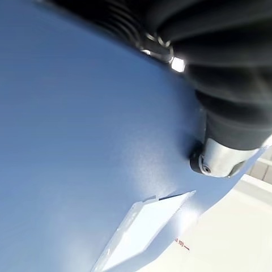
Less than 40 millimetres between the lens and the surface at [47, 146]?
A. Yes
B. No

B

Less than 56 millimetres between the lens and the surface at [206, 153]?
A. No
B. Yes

A

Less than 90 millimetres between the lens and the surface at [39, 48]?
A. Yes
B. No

A

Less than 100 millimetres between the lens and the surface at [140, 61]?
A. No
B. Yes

B

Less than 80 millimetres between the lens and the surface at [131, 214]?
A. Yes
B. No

B

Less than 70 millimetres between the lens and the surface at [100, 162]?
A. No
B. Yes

A

